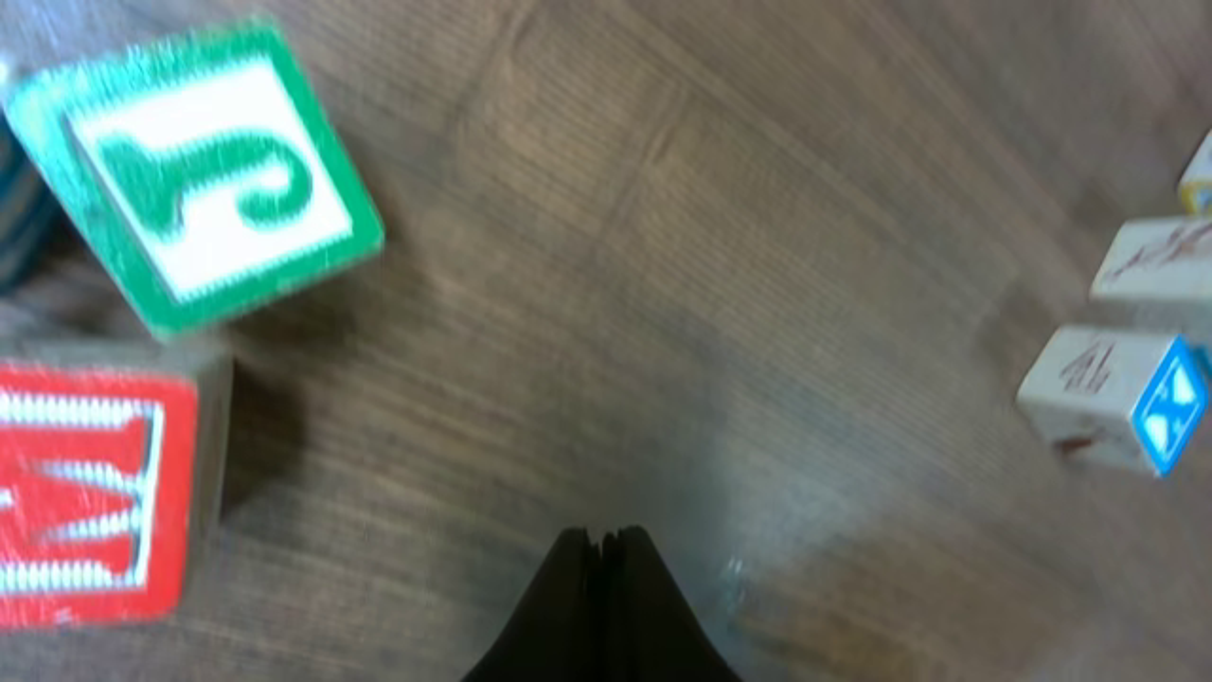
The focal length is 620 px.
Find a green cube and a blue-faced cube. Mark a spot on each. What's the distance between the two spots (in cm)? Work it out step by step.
Green cube: at (175, 131), depth ≈ 7.1 cm
Blue-faced cube: at (1112, 394), depth ≈ 16.6 cm
Difference across the image ≈ 19.2 cm
Depth difference = 16.6 - 7.1 = 9.5 cm
Straight-line distance = sqrt(difference across the image^2 + depth difference^2) = sqrt(19.2^2 + 9.5^2) = 21.4 cm
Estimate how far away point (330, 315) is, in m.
0.107
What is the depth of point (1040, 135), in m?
0.180
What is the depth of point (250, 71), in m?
0.073
